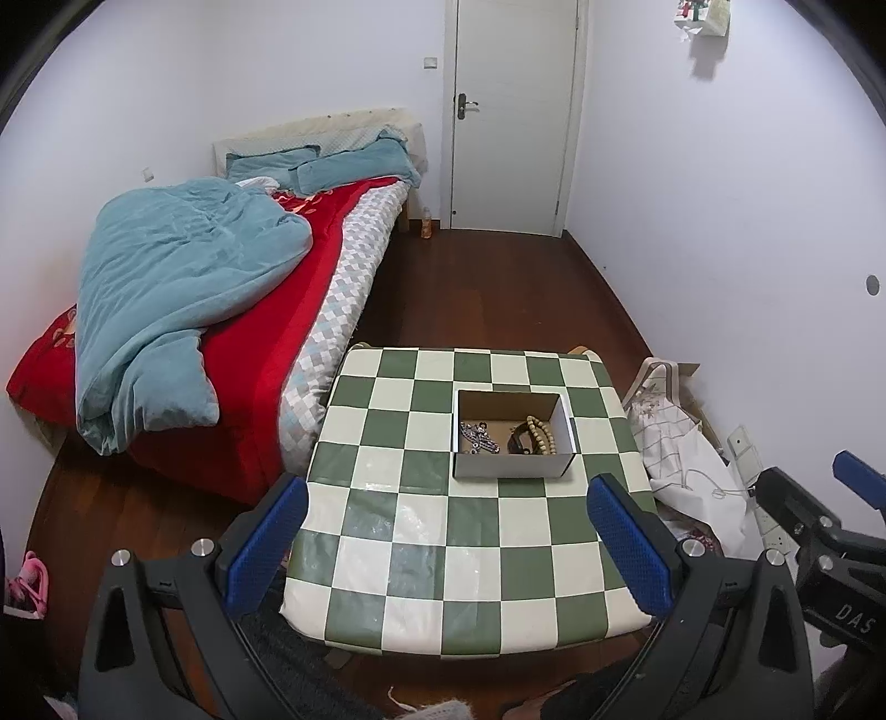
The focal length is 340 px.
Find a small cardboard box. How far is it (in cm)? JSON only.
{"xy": [503, 411], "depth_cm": 57.4}
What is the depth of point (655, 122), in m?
0.97
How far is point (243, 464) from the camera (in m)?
0.60
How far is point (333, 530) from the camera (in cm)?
43.7
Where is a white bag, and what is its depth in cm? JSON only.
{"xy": [690, 478], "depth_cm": 72.3}
